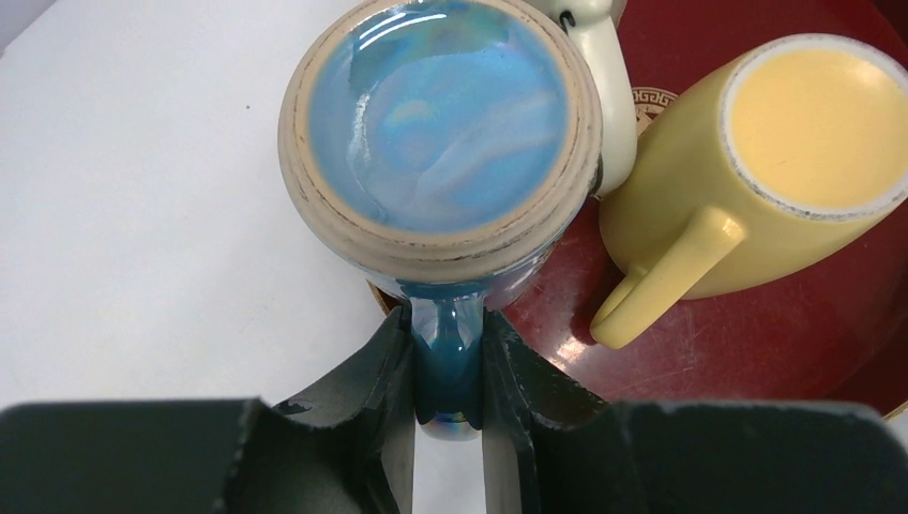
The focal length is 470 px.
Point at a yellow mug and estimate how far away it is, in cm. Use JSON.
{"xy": [767, 179], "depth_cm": 12.5}
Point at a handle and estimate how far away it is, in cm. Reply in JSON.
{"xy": [648, 293], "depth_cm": 16.0}
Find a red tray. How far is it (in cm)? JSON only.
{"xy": [799, 337], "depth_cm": 21.3}
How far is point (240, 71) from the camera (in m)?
0.269
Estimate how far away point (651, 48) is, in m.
0.245
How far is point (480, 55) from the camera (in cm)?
11.2
